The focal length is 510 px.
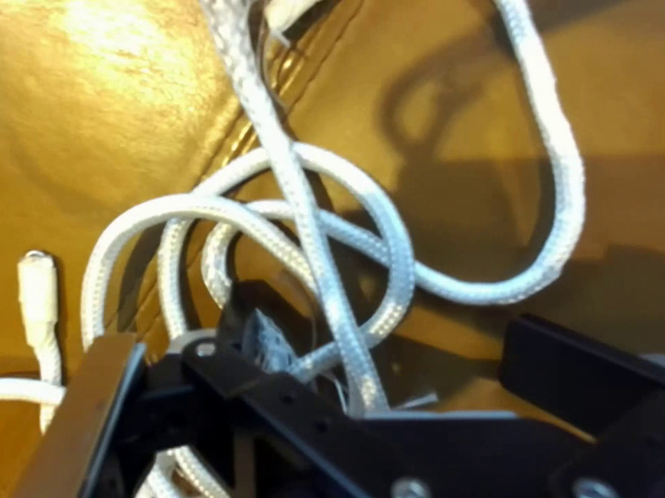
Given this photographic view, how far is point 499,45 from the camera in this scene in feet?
0.485

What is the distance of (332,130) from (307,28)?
1.21 inches

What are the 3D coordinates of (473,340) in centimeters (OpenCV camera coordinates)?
(4.3, 2.9, 16.2)

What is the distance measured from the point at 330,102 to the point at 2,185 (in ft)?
0.364

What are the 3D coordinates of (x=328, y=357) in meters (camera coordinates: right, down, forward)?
(-0.001, 0.034, 0.159)

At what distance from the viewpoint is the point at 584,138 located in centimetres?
14.9

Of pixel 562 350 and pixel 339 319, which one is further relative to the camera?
pixel 339 319

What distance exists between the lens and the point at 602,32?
145 mm

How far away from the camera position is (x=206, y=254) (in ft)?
0.525

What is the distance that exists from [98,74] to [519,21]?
125mm

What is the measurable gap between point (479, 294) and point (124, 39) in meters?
0.133

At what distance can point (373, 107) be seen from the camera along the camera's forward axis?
152 millimetres

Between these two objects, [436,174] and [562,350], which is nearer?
[562,350]

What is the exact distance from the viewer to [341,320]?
15.2cm

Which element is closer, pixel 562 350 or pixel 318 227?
pixel 562 350

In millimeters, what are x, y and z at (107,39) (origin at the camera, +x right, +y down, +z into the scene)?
(-70, -65, 152)

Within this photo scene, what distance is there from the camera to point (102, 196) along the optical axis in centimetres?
16.0

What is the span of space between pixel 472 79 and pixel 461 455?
10.6 cm

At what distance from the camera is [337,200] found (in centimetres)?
16.0

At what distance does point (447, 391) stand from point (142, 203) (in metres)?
0.114

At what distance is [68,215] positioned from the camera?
6.36 inches
